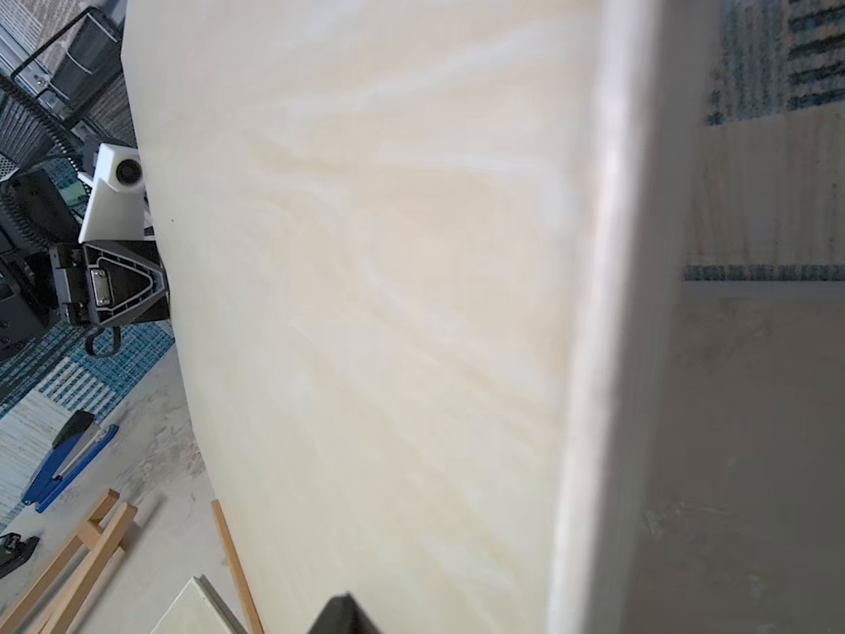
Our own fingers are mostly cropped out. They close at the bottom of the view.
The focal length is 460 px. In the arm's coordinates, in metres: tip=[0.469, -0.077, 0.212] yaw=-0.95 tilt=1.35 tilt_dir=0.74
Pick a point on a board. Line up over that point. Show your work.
Board: at (393, 310)
Going straight down, the gripper lands at: (440, 624)
Gap right in the image ≈ 0.025 m, after correcting for the viewing angle (in raw pixels, the point is left of the landing spot)
Gap up in the image ≈ 0.006 m
Image right, in the arm's axes = (cos(yaw), sin(yaw)) = (cos(-0.95), sin(-0.95)) = (0.582, -0.813)
Image up, in the arm's axes = (-sin(yaw), cos(yaw)) = (0.813, 0.582)
Move = gap right × image right + gap up × image up = 0.025 × (0.582, -0.813) + 0.006 × (0.813, 0.582) = (0.019, -0.017) m
New position = tip + move = (0.469, -0.077) + (0.019, -0.017) = (0.488, -0.094) m
Distance to move = √(0.019² + (-0.017)²) = 0.025 m
Already lined up (within 0.02 m)? 0.025 ≥ 0.02, so no
